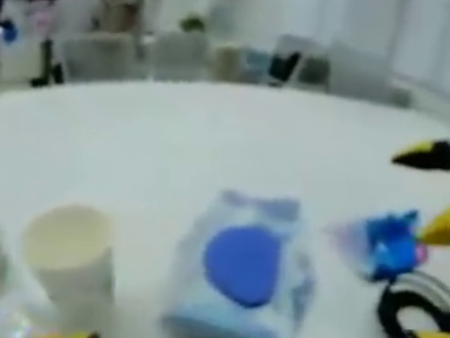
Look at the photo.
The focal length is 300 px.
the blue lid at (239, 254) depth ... 30.2 cm
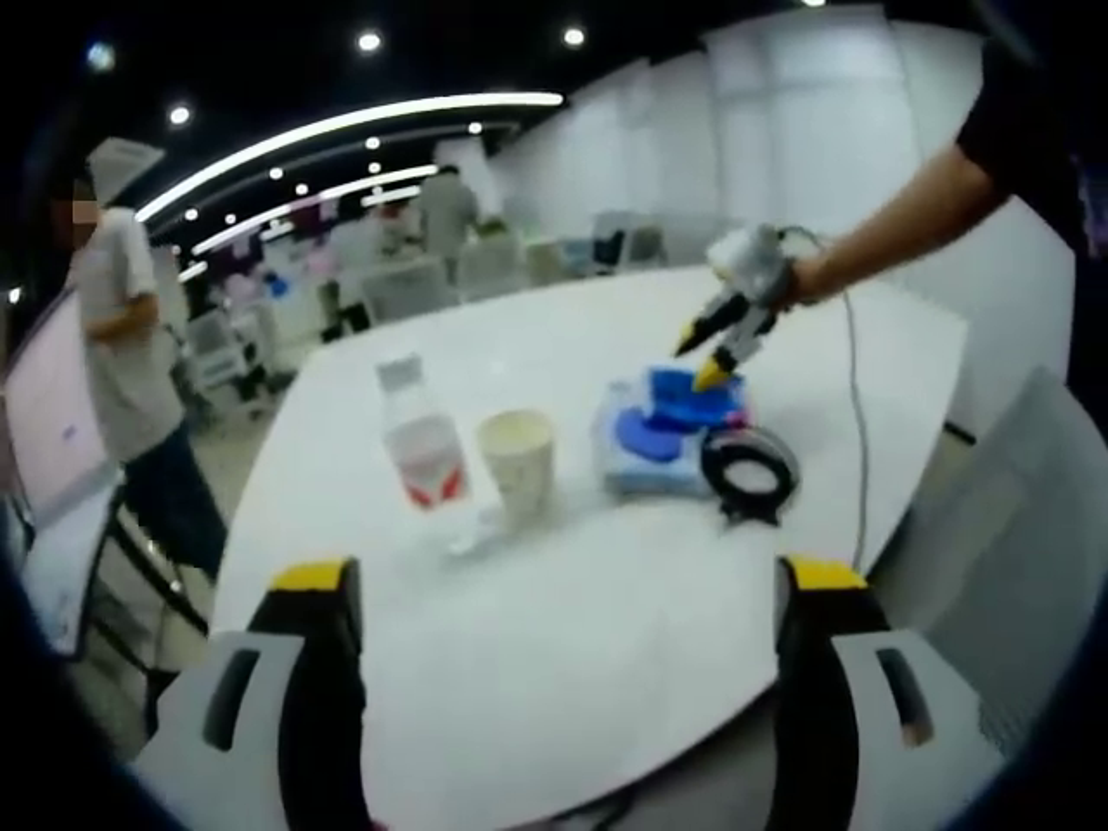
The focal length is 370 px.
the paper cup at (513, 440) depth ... 30.5 cm
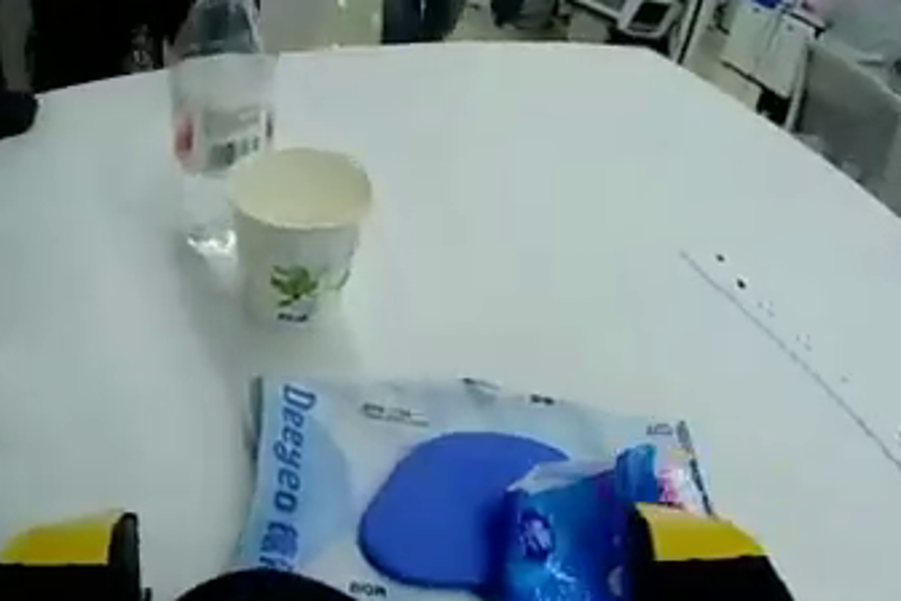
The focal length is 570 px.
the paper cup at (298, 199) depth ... 26.1 cm
